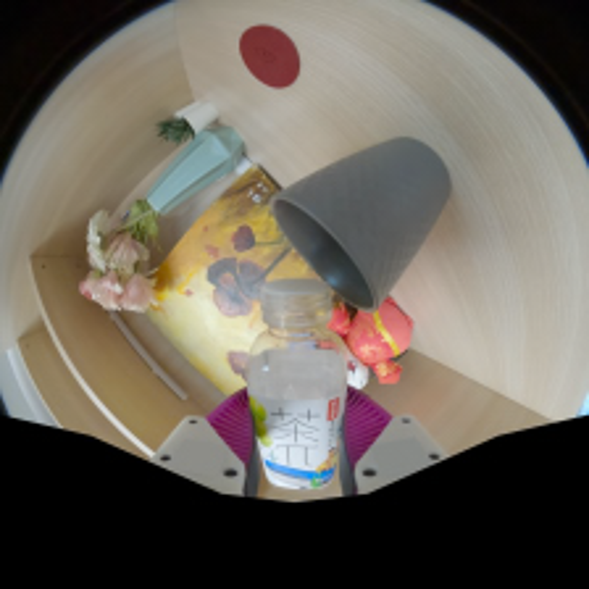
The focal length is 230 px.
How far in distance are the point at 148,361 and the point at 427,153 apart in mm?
622

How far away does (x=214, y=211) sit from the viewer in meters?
0.400

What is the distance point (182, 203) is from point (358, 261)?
51.1 cm

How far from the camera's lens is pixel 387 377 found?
1.220 ft

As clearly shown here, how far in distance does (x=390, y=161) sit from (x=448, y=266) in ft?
0.458

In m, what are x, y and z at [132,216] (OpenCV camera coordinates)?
(-0.296, -0.140, 0.323)

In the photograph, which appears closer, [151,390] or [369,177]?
[369,177]

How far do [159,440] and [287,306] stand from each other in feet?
1.403

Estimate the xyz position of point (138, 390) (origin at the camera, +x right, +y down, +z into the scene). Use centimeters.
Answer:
(-33.3, 20.5, 36.8)

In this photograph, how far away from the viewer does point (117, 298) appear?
0.312 meters

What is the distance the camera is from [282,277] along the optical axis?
1.397 ft

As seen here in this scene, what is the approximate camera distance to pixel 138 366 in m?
0.427

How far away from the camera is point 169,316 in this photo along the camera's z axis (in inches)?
17.72

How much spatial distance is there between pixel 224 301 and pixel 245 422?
14.16 inches

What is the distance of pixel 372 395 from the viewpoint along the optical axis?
0.445 m

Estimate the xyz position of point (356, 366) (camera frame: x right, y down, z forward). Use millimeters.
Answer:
(101, 121, 358)

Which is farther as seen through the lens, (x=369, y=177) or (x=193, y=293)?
(x=193, y=293)

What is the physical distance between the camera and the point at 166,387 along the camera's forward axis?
470 mm

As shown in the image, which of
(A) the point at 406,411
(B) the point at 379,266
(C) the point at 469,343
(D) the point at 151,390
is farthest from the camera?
(D) the point at 151,390

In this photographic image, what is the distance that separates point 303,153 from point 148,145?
1.286ft

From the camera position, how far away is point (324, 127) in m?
0.180

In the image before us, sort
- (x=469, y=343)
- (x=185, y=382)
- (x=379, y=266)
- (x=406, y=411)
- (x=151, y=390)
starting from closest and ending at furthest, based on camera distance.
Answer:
(x=379, y=266), (x=469, y=343), (x=406, y=411), (x=151, y=390), (x=185, y=382)

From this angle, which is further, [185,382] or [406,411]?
[185,382]
